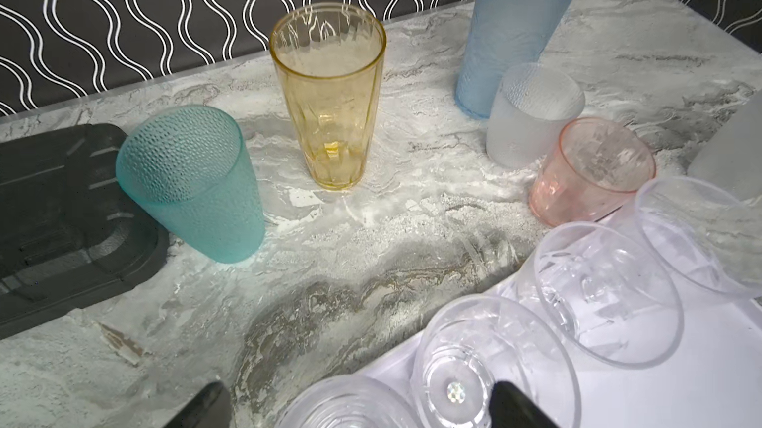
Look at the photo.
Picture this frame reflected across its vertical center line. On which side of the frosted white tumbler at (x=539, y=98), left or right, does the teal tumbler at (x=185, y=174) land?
Right
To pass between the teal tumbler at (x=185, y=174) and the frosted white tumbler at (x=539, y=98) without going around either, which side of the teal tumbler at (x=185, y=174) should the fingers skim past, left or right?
Right
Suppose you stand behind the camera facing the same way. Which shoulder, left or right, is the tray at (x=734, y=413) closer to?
Right
